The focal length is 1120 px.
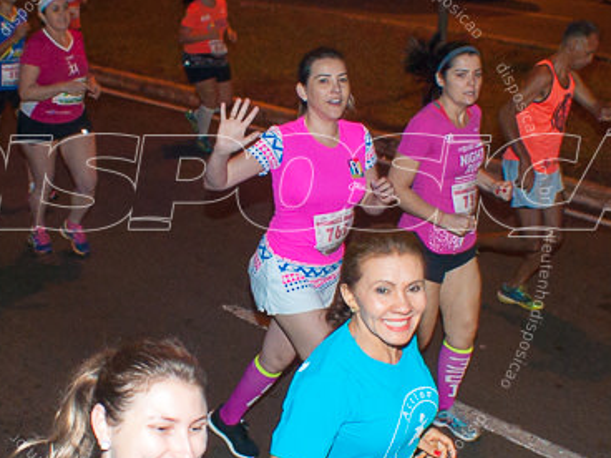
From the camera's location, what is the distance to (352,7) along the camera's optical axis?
22.9 metres

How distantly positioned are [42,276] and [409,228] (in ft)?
12.7

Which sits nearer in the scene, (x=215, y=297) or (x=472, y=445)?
(x=472, y=445)

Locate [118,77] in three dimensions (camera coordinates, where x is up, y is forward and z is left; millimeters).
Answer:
(2307, 16854, 2843)

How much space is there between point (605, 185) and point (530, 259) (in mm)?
3544

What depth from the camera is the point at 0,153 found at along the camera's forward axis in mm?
12309

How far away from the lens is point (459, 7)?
2264 cm

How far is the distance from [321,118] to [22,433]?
251 cm

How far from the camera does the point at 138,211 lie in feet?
34.1

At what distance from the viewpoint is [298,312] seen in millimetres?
5252

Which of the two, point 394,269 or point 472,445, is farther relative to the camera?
point 472,445

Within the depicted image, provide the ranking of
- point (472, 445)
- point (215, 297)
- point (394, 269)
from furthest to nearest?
point (215, 297) → point (472, 445) → point (394, 269)

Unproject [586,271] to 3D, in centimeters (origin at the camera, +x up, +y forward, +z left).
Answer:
(-34, 900, -222)

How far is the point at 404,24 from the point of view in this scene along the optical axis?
1952cm

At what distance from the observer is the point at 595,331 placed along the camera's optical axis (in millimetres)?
7807

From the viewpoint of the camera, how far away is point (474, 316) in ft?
19.5

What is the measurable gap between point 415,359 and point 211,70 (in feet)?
27.5

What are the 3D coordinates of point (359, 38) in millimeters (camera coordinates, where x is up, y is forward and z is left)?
(3003, 17760, -839)

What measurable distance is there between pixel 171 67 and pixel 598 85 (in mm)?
6507

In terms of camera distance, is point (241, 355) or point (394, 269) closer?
point (394, 269)

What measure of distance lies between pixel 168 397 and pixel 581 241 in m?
7.74

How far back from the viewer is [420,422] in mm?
3608

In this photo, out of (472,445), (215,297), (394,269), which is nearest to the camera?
(394,269)
